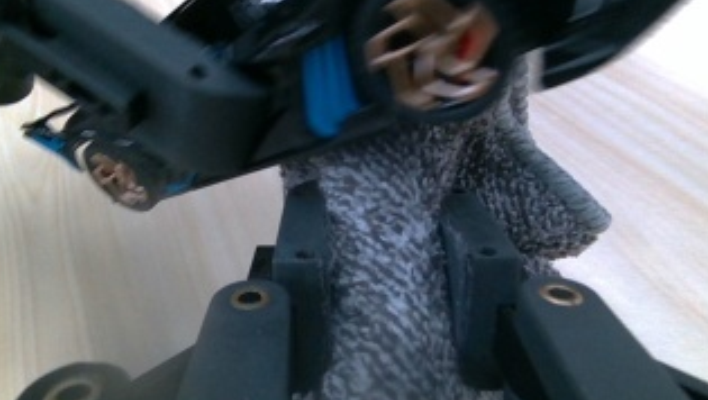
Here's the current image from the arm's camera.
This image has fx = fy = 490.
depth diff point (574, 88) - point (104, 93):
123 millimeters
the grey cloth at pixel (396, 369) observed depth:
72 millimeters
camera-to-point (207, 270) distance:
197 millimeters
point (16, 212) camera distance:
257 millimeters
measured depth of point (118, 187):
119 millimeters
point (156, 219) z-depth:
224 millimeters
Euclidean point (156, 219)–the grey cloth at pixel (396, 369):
182 millimeters
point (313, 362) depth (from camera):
72 millimeters
